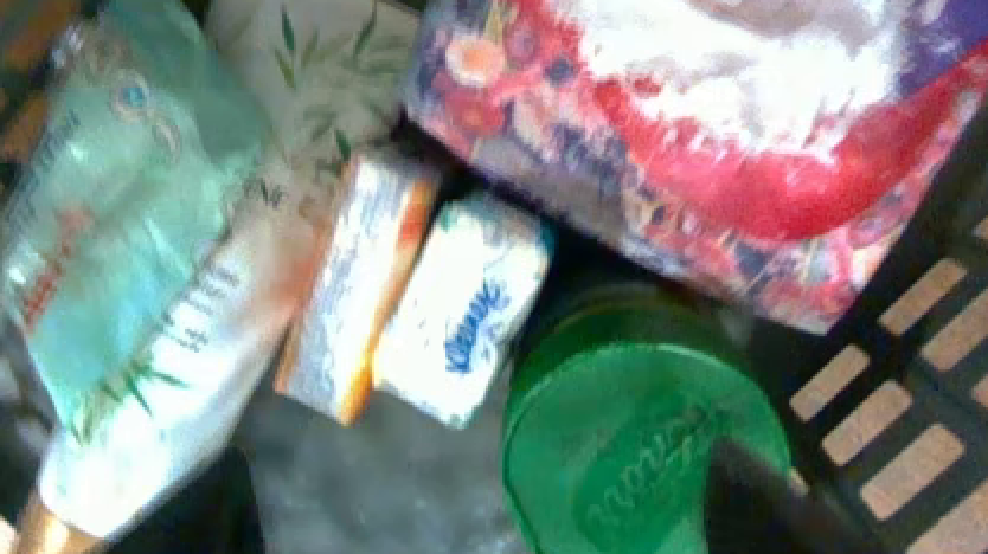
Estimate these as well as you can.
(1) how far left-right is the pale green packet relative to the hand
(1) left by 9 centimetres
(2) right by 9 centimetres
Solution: 1
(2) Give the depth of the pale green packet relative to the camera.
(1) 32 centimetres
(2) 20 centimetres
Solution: 2
